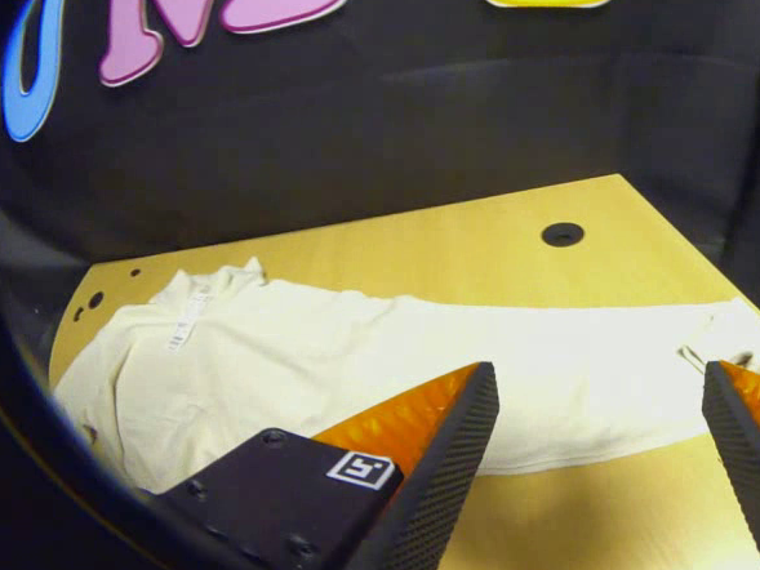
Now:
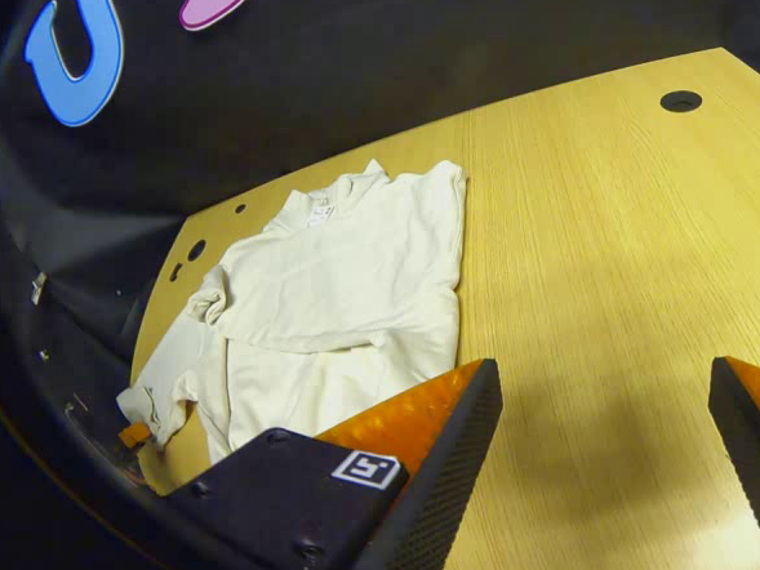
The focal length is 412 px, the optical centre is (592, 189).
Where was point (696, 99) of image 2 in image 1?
[579, 233]
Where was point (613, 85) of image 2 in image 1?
[496, 212]
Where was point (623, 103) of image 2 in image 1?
[504, 233]
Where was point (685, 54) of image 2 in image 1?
[577, 181]
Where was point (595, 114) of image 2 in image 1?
[469, 240]
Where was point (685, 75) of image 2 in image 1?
[573, 205]
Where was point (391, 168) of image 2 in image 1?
[269, 269]
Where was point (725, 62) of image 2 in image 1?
[618, 192]
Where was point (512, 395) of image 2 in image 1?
hidden
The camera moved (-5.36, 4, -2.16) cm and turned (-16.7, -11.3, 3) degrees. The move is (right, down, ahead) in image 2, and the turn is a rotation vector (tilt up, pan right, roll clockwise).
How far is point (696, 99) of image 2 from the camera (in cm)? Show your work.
Same point in image 1: (579, 233)
Lens distortion: too large to triangulate
Depth: about 49.1 cm
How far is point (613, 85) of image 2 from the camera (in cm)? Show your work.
Same point in image 1: (496, 212)
Lens distortion: too large to triangulate
Depth: about 55.7 cm
